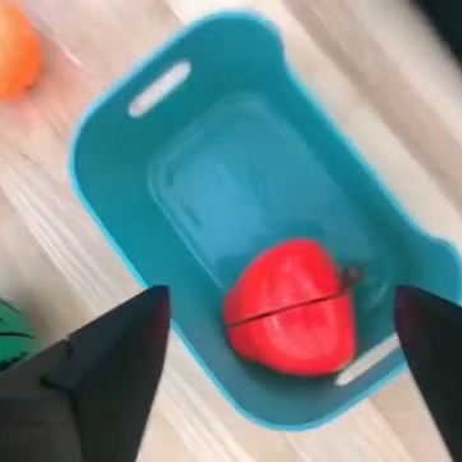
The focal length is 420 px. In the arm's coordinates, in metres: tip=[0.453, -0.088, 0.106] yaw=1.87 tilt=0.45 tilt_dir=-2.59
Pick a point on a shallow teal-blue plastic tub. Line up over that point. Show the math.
Shallow teal-blue plastic tub: at (221, 171)
Spot straight below the gripper: (291, 295)
Error right in the image ≈ -0.036 m
Error up in the image ≈ 0.060 m
Image right, in the arm's axes = (cos(yaw), sin(yaw)) = (cos(1.87), sin(1.87)) = (-0.295, 0.956)
Image up, in the arm's axes = (-sin(yaw), cos(yaw)) = (-0.956, -0.295)
Move = error right × image right + error up × image up = -0.036 × (-0.295, 0.956) + 0.060 × (-0.956, -0.295) = (-0.047, -0.052) m
New position = tip + move = (0.453, -0.088) + (-0.047, -0.052) = (0.406, -0.140) m
Distance to move = √((-0.047)² + (-0.052)²) = 0.070 m
Lined up before the move (within 0.02 m)? 0.070 ≥ 0.02, so no
